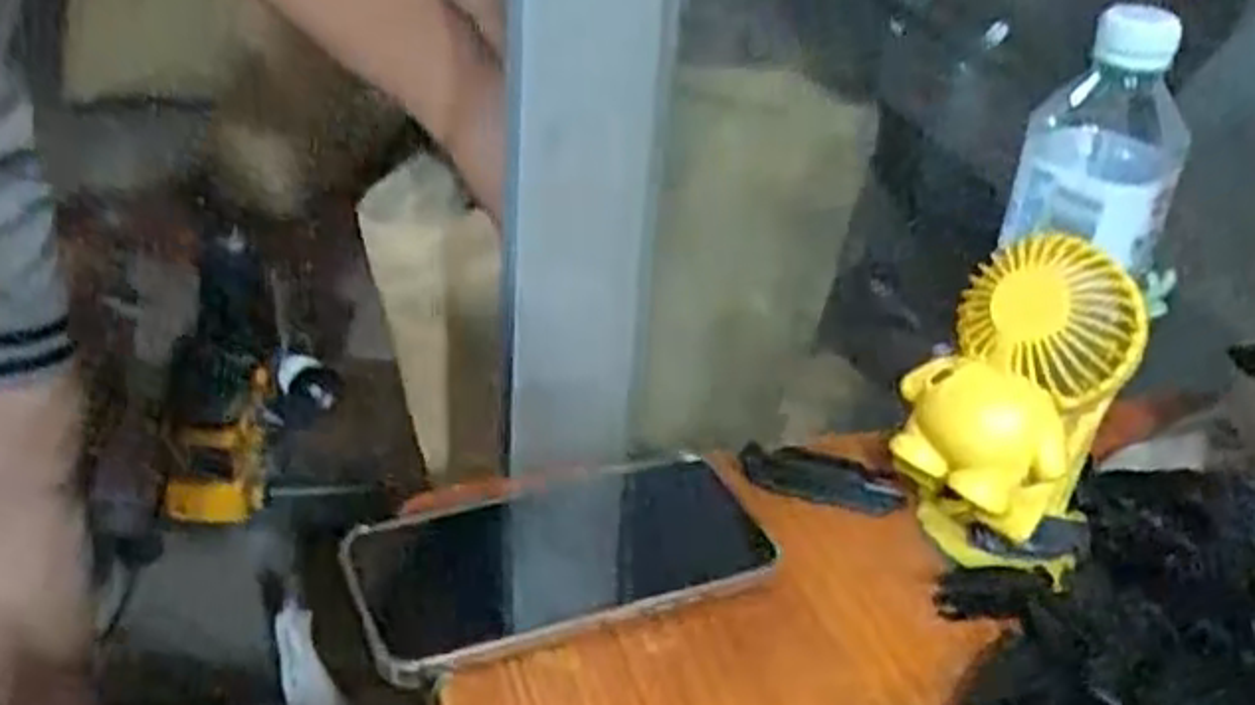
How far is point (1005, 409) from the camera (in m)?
0.451
